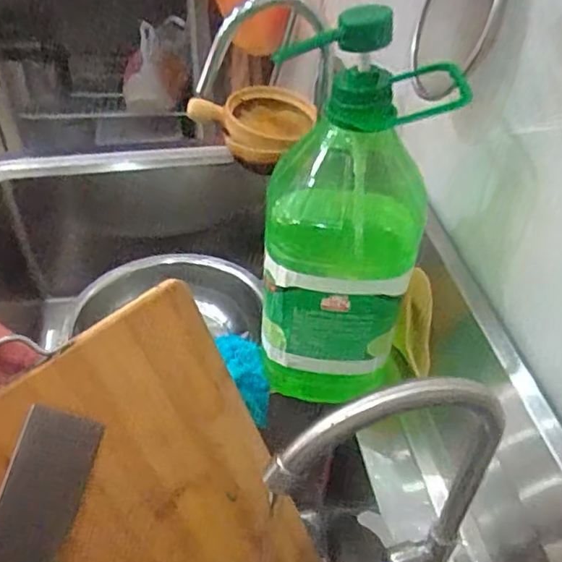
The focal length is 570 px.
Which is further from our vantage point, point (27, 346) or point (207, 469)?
point (207, 469)

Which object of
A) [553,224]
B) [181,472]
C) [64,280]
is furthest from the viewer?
[64,280]

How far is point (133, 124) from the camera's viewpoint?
1.988 m

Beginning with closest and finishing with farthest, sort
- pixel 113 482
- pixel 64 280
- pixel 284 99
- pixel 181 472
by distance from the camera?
pixel 113 482 → pixel 181 472 → pixel 284 99 → pixel 64 280

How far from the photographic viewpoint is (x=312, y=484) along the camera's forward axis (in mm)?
825

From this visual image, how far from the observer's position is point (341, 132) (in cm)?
51.7

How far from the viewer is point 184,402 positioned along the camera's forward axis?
17.55 inches

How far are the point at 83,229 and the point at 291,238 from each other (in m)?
0.807

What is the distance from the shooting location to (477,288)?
593mm

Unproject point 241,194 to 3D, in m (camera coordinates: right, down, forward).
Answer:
(-0.081, -0.156, 1.138)

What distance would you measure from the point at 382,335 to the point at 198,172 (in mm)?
671

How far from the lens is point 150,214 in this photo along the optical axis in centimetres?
118.5

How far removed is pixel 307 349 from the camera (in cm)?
59.6

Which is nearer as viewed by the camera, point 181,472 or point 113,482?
point 113,482

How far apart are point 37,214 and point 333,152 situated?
891mm

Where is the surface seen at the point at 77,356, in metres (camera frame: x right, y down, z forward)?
(-0.146, 0.055, 0.392)

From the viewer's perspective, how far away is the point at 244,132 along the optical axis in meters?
1.012

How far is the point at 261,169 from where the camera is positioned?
3.563ft

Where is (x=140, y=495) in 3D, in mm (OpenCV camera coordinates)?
(-115, 174, 430)

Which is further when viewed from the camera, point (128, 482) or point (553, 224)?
point (553, 224)

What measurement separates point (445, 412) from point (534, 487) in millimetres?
148

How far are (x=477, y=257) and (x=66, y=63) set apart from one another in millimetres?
1804

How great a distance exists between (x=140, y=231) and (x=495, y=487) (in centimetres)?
89.5
